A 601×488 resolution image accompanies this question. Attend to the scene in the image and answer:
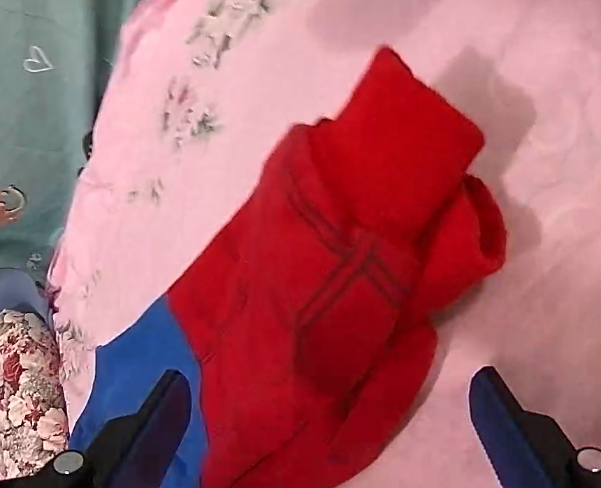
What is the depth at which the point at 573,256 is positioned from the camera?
11.0 centimetres

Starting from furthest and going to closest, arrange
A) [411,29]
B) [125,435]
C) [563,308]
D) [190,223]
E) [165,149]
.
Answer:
[165,149] → [190,223] → [411,29] → [563,308] → [125,435]

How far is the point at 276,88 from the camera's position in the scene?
28.7 centimetres

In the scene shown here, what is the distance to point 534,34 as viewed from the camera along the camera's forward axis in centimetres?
13.7

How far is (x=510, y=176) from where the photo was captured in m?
0.136

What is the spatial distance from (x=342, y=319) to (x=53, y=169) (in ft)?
2.557

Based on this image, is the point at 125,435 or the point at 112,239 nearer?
the point at 125,435

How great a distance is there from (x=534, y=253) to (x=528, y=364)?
3.5cm

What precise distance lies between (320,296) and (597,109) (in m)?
0.110

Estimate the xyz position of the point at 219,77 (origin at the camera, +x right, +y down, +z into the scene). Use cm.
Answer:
(-7.6, -15.2, 37.0)

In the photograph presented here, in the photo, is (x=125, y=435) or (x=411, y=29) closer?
(x=125, y=435)

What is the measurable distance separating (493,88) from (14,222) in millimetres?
926

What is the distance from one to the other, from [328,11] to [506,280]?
0.218m

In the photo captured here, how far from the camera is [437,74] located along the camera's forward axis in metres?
0.175

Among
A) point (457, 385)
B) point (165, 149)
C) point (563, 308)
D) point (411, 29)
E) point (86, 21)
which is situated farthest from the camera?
point (86, 21)

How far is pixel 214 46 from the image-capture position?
1.301 feet

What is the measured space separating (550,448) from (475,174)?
0.342 feet

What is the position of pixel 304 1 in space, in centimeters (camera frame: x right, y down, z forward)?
(0.0, -18.0, 28.5)

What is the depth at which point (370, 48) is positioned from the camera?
0.216 metres

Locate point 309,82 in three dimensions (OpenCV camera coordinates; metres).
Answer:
(0.004, -0.100, 0.256)

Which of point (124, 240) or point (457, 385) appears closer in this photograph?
point (457, 385)

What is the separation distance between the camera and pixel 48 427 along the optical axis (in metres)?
0.679

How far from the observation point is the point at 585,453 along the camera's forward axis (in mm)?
64
